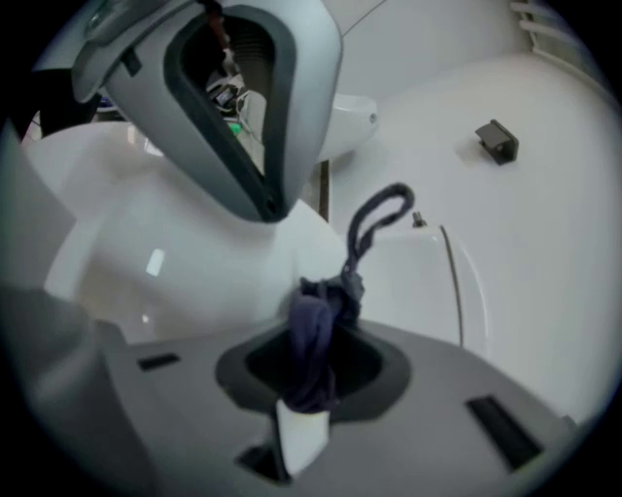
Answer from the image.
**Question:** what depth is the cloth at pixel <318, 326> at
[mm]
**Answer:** Close to 87 mm.

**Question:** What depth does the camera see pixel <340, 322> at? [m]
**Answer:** About 0.094 m.

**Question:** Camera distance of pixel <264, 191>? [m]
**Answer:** That's 0.061 m.

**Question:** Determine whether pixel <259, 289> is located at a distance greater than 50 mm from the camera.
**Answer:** yes

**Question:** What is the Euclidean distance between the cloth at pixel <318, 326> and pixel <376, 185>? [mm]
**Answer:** Around 831 mm.

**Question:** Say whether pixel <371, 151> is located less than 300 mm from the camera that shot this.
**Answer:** no

